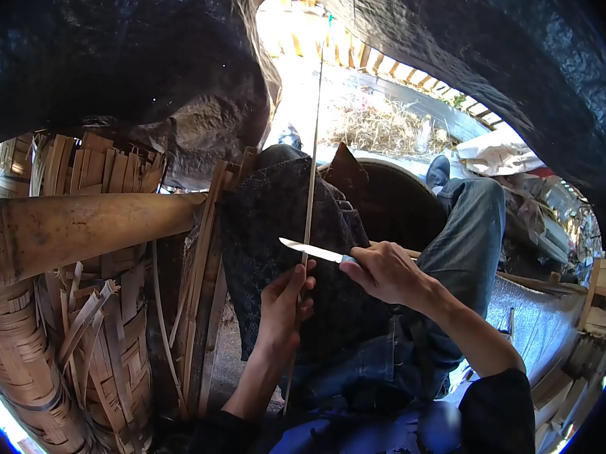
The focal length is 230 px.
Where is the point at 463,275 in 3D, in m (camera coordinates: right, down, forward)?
(0.287, 0.088, 0.337)

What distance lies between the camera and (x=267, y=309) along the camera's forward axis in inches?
11.34

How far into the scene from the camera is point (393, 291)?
0.294 m

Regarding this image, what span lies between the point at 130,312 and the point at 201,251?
0.713 ft

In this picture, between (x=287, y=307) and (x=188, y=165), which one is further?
(x=188, y=165)

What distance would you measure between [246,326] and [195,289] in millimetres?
185

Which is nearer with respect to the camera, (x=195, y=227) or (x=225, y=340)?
(x=195, y=227)

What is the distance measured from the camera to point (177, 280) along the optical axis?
520mm

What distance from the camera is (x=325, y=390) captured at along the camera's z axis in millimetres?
286

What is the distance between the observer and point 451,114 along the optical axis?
33.34 inches

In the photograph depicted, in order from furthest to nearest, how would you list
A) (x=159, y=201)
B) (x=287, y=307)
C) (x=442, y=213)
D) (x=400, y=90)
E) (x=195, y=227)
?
1. (x=400, y=90)
2. (x=442, y=213)
3. (x=195, y=227)
4. (x=159, y=201)
5. (x=287, y=307)

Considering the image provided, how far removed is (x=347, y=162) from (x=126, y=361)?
2.381 ft

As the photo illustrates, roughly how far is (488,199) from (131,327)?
31.49 inches

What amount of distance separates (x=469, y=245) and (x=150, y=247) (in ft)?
2.281

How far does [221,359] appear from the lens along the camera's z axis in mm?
512

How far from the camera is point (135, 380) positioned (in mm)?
373

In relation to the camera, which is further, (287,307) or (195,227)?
(195,227)

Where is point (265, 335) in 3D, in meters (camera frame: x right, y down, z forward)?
(-0.046, 0.139, 0.271)

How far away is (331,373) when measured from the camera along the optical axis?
0.294 m

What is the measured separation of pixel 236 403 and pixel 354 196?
1.729 ft

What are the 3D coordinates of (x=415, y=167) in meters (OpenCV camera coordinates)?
(0.496, -0.254, 0.909)

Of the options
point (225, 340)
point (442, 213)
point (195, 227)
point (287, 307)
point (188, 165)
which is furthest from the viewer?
point (188, 165)

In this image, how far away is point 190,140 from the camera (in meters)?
0.613
